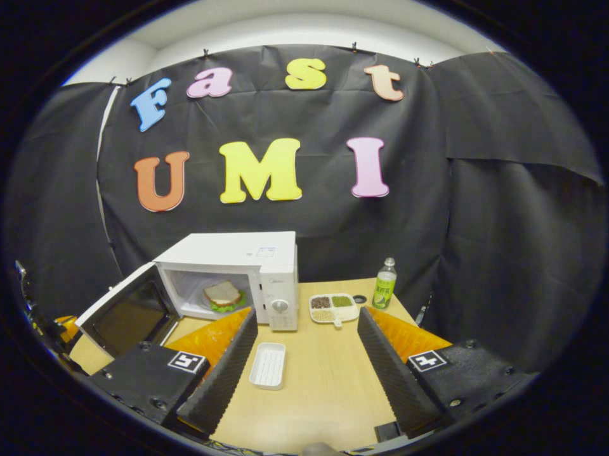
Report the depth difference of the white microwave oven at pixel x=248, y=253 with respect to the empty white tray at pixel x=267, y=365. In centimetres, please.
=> approximately 17.4 centimetres
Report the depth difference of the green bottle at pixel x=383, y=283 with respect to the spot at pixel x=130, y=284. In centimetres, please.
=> approximately 22.6 centimetres
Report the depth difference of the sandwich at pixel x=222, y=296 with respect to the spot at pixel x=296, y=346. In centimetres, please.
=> approximately 12.3 centimetres
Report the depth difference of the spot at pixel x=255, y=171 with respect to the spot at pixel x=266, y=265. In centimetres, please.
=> approximately 34.8 centimetres
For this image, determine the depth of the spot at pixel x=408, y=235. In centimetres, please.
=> approximately 88.6 centimetres
